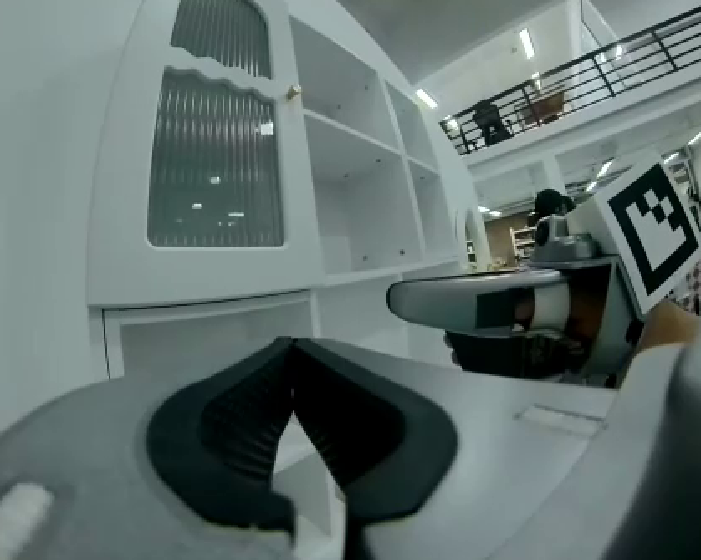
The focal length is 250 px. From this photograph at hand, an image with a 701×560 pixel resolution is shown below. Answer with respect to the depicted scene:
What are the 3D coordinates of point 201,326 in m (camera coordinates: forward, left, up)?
(0.452, 0.287, -0.105)

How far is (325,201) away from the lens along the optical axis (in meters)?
0.75

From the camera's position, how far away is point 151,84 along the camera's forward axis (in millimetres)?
179

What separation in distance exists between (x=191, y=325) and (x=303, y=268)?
0.28m

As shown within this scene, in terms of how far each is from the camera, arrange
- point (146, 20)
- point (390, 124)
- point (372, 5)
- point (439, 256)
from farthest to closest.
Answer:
point (372, 5) > point (439, 256) > point (390, 124) > point (146, 20)

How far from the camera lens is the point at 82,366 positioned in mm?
175

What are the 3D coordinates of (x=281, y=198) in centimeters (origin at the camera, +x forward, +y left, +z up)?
(33.2, 9.5, 11.4)

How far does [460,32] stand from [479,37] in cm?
38.1

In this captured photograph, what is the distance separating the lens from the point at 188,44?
0.21m

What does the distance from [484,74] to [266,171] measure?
6.13 m

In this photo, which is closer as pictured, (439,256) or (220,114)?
(220,114)

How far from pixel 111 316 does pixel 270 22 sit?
0.57m

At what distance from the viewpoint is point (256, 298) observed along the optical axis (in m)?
0.31

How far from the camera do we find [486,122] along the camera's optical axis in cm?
377.6

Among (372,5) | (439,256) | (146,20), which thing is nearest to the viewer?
(146,20)

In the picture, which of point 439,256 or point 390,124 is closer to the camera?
point 390,124

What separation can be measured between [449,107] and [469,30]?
170.7 cm

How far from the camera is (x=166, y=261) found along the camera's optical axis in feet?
0.71

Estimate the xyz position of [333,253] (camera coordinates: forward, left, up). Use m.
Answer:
(0.766, 0.049, 0.080)

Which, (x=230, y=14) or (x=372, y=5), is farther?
(x=372, y=5)

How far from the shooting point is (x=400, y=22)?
3117 millimetres

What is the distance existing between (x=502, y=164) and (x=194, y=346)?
4.64 m

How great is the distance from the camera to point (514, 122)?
11.643ft
